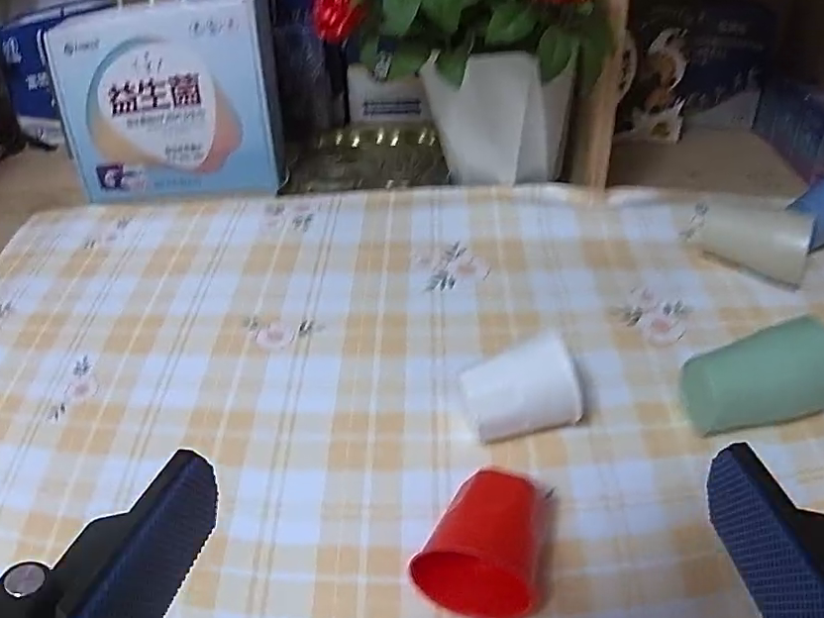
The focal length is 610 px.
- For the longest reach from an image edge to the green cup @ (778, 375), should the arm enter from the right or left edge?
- Left.
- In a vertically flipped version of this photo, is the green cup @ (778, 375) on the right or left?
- Right.
